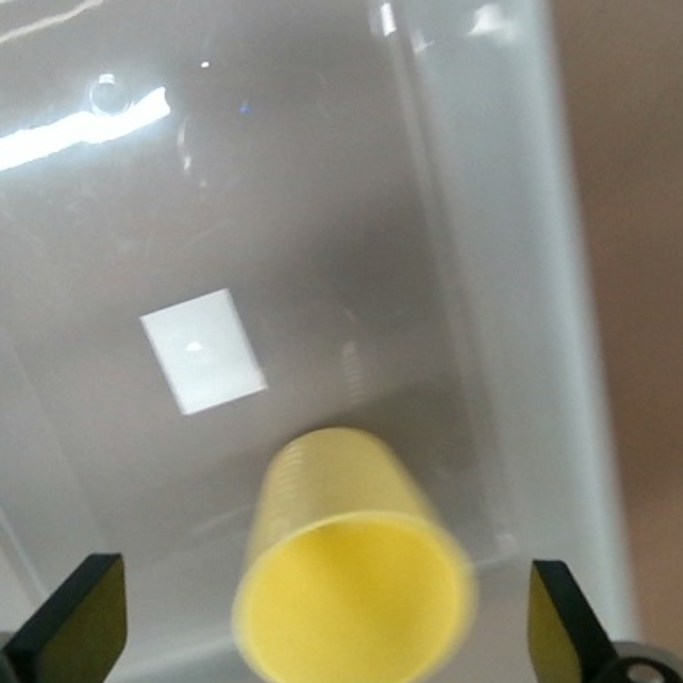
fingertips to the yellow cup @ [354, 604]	10.4 centimeters
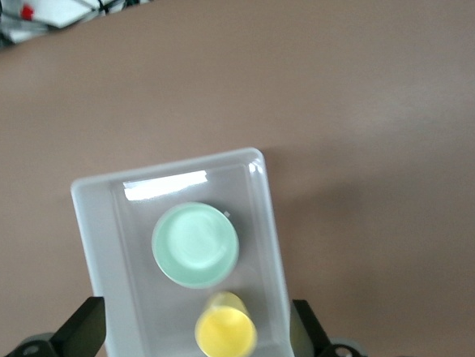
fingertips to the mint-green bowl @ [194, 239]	32.9 centimeters
